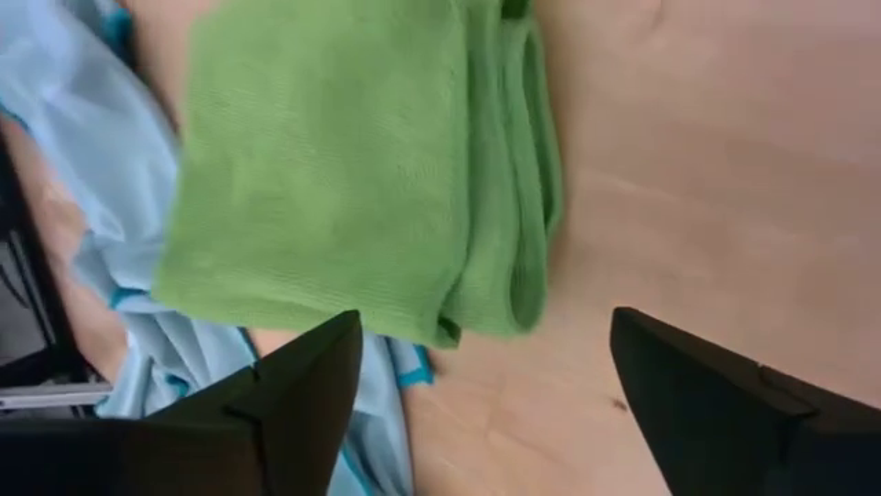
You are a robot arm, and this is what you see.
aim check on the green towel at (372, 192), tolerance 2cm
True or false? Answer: False
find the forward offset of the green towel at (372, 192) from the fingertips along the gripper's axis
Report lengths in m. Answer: 0.065
